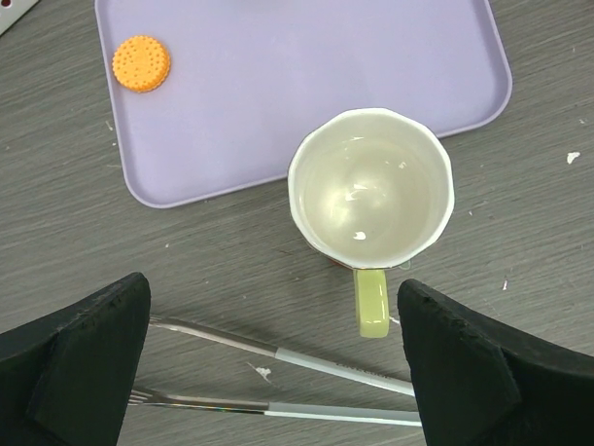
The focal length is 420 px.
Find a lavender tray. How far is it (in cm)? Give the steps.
Pixel: (282, 62)
Opposite edges: (112, 103), (506, 103)
Size in the image = 506 - 112 = 394 px
Real size: about 31.4 cm
Depth = focal length * real size / size in the image = 420 * 31.4 / 394 = 33.5 cm
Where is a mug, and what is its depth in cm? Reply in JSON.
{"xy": [370, 172], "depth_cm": 29.0}
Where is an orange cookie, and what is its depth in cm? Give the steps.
Pixel: (142, 62)
Opposite edges: (129, 87), (154, 38)
Size in the image = sqrt((154 - 129)^2 + (87 - 38)^2) = 55 px
Real size: about 4.7 cm
Depth = focal length * real size / size in the image = 420 * 4.7 / 55 = 35.9 cm
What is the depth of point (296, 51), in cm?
34.2
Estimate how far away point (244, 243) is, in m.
0.336
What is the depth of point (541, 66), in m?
0.314
